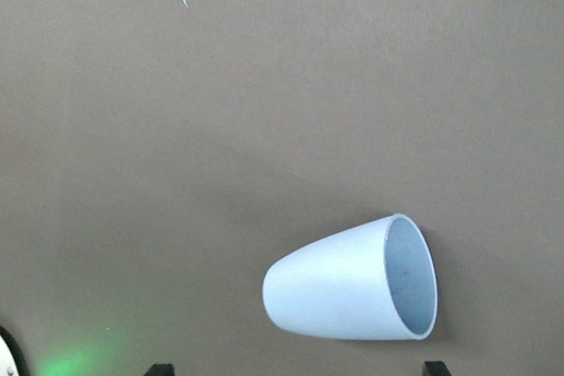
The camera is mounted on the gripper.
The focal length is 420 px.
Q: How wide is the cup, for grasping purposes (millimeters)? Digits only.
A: 69
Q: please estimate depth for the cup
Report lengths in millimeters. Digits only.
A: 240
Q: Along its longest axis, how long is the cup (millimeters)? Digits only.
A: 117
